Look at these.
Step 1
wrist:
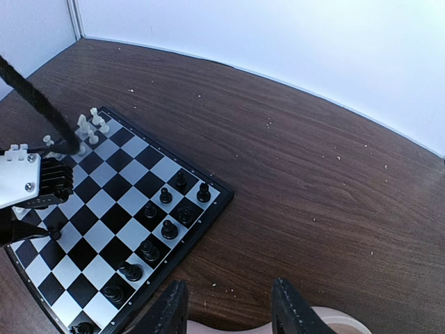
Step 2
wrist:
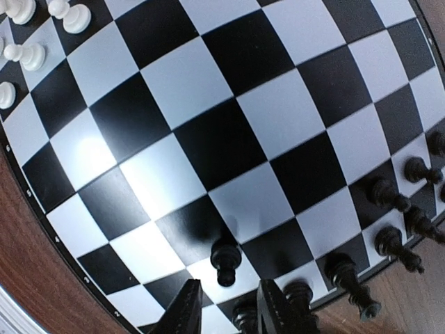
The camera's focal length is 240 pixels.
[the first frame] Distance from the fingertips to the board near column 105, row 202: 24 centimetres.
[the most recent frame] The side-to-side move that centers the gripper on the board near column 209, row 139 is 1 centimetre left.
